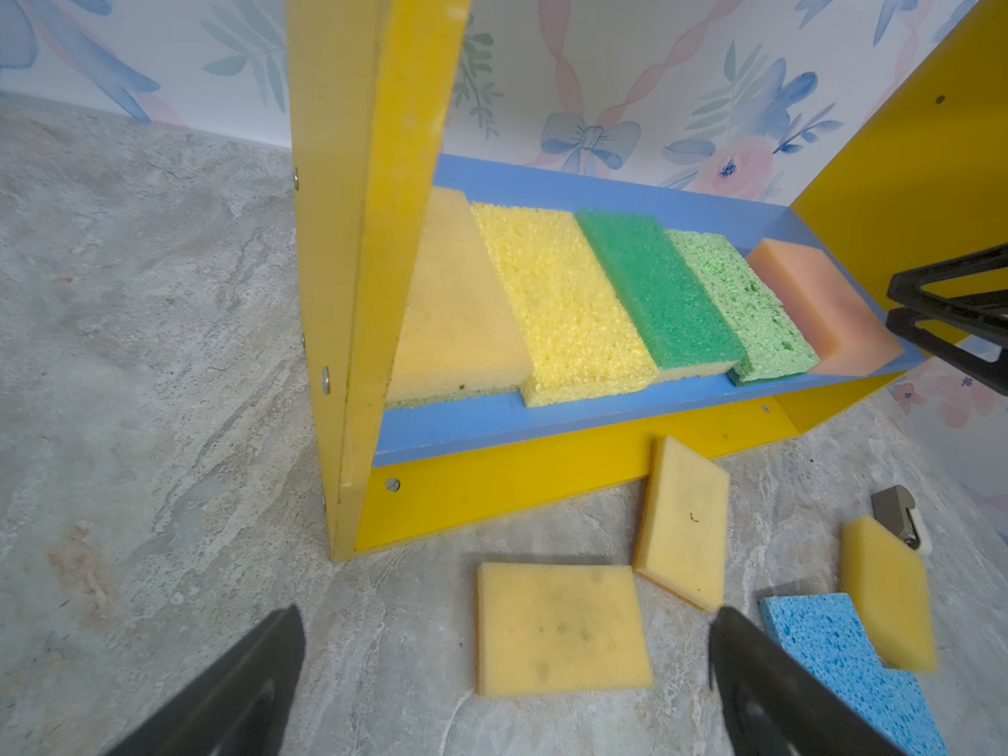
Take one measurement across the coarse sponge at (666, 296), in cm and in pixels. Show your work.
Physical size ≈ 11.5 cm
Opposite edges: (624, 214), (706, 375)
Size in the image = √((706 - 624)² + (375 - 214)²) = 181 px
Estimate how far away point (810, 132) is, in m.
0.644
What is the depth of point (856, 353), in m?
0.289
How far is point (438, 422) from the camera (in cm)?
17.8
